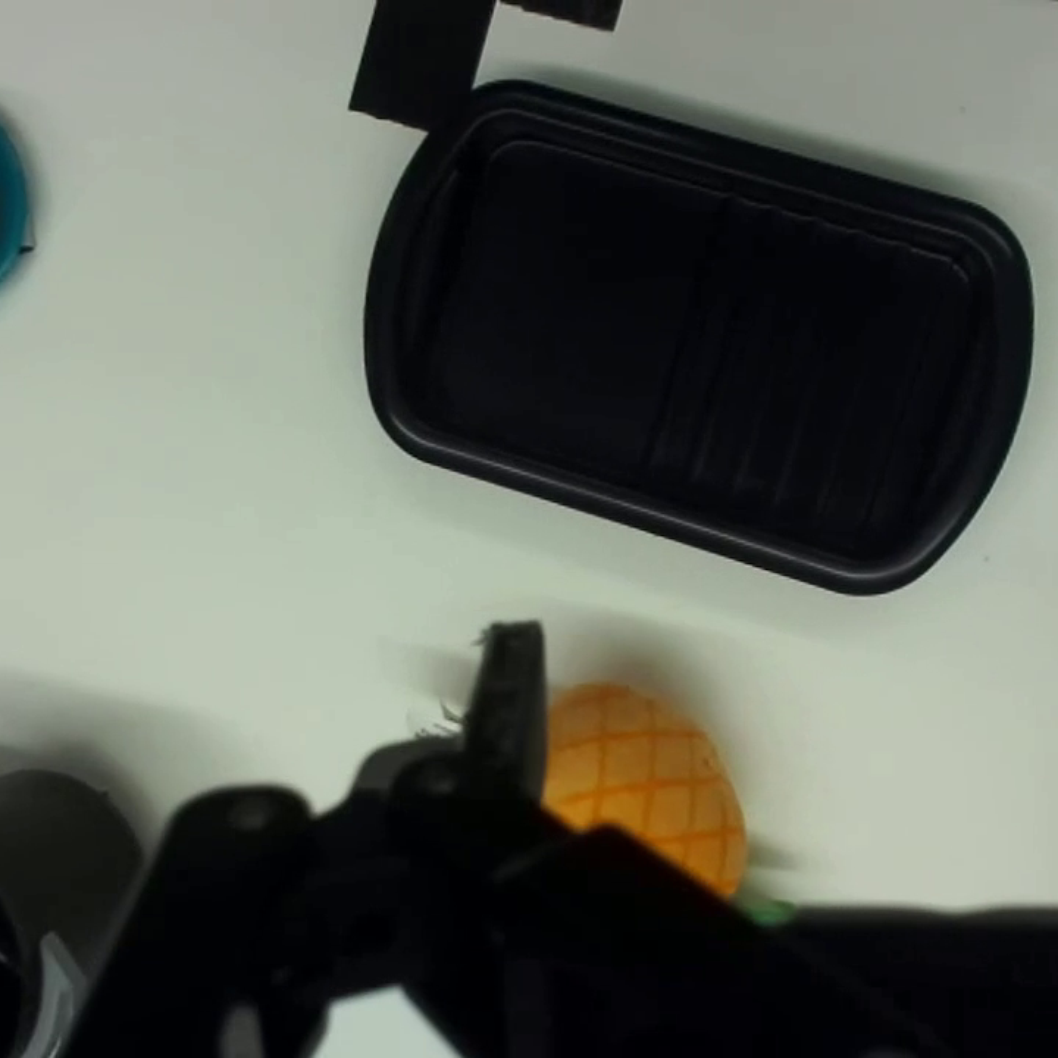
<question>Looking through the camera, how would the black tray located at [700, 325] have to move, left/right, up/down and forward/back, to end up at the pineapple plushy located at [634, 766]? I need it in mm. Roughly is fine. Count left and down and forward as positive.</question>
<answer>(+28, +170, -48)</answer>
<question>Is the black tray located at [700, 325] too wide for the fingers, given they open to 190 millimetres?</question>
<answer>no</answer>
